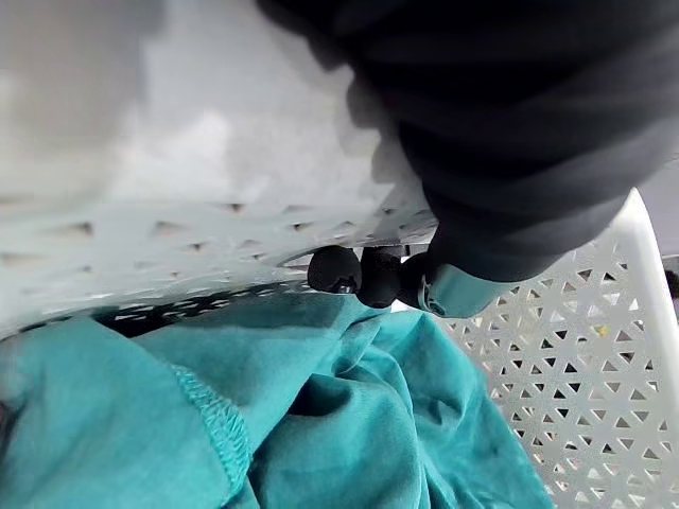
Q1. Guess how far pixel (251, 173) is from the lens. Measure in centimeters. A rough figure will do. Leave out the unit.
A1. 5

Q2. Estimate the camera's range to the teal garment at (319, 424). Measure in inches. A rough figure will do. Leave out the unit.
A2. 4

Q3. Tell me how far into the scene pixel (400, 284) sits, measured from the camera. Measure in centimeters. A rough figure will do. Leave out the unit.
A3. 11

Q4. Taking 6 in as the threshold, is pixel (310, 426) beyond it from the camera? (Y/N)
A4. N

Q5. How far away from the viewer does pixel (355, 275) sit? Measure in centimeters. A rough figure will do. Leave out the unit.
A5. 9

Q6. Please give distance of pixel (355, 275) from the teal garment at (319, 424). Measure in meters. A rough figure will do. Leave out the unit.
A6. 0.05

